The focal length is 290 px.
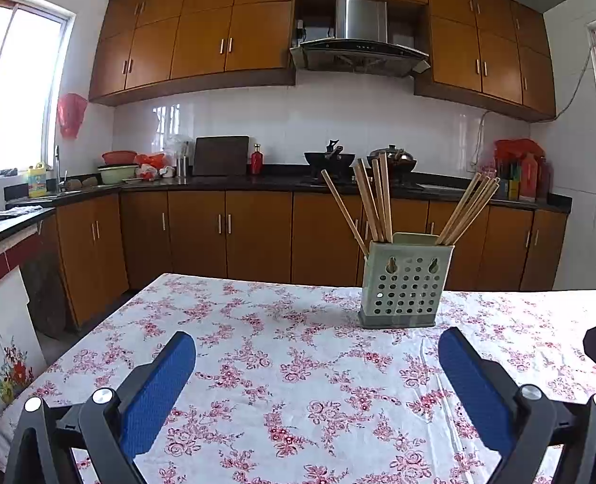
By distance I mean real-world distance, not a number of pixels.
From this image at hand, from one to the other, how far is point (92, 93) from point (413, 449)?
263.1cm

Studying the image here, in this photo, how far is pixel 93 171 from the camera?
193.0 cm

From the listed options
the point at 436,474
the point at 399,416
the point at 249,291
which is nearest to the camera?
the point at 436,474

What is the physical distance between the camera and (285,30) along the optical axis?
147.3cm

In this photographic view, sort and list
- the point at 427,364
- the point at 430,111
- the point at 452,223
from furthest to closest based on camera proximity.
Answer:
the point at 430,111, the point at 452,223, the point at 427,364

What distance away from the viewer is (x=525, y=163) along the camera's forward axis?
1.543 meters

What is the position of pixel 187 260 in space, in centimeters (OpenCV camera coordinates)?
(-66.5, 10.7, 168.0)

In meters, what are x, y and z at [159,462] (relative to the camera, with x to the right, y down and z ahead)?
(-0.127, 0.192, 0.183)

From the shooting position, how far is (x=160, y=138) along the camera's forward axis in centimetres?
208.1

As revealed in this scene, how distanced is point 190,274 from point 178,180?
2.087ft

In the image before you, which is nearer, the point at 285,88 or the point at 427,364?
the point at 427,364

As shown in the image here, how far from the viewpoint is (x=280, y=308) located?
0.486 metres

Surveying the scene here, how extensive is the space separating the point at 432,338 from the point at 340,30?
6.152ft

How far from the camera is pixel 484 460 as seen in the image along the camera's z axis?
175mm

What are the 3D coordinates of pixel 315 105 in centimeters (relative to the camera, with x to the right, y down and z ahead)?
(11.0, -97.3, 192.9)

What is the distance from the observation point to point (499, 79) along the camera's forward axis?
1407 mm

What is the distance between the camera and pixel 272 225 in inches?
62.32

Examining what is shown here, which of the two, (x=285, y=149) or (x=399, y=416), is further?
(x=285, y=149)

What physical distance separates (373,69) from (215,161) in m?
1.290

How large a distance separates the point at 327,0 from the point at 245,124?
1.099 meters

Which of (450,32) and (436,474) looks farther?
(450,32)

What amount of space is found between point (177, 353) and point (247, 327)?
1.120ft

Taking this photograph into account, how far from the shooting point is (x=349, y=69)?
177.7 centimetres
